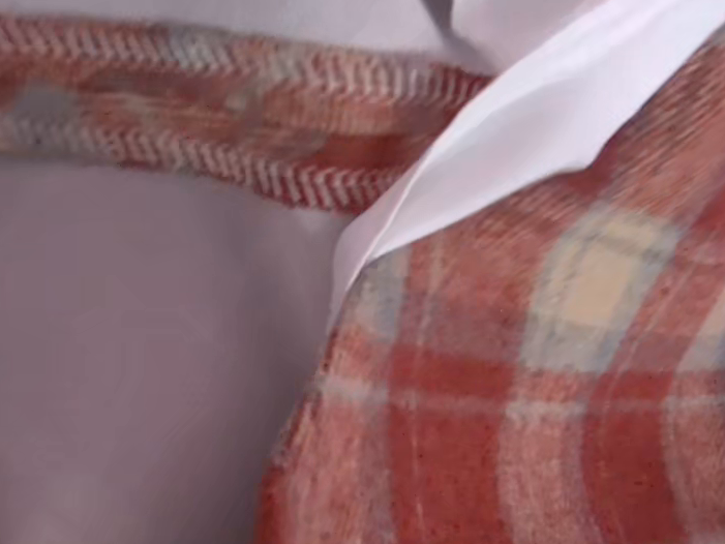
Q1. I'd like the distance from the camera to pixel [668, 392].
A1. ~24.3 cm

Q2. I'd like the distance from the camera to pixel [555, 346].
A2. ~19.9 cm

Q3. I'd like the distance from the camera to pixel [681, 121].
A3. ~18.4 cm

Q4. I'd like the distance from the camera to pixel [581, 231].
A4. ~18.6 cm

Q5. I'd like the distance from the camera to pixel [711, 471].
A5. ~25.2 cm

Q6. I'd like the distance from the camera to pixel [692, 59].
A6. ~17.8 cm

